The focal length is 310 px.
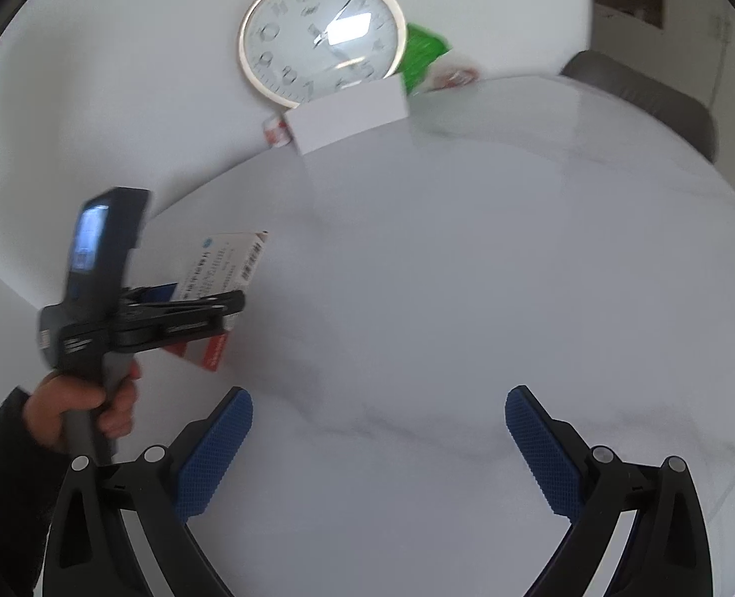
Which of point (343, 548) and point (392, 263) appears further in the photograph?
point (392, 263)

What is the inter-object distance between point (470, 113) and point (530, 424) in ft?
1.666

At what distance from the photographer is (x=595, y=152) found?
34.0 centimetres

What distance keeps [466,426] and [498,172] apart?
305 mm

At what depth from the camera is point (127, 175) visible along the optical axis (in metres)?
0.399

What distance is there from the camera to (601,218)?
0.282 metres

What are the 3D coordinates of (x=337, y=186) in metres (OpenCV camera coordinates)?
(-0.040, -0.149, 0.390)

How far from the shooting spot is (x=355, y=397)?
0.818ft

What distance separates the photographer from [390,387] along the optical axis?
24.7 centimetres

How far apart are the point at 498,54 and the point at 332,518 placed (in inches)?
32.39

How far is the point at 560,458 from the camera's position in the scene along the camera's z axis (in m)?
0.069

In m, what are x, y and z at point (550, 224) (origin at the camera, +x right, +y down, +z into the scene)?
(0.201, -0.083, 0.292)

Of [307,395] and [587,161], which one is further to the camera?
[587,161]

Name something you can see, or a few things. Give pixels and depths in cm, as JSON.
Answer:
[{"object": "wall clock", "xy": [324, 39], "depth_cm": 34.7}, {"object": "white box", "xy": [349, 114], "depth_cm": 42.2}, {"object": "green packet", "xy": [422, 54], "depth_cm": 40.5}]

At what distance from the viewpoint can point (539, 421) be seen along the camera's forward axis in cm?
8.4

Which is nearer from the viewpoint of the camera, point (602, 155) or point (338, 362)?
point (338, 362)

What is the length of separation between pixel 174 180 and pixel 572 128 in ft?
2.327

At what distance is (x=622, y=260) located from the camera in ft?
0.821
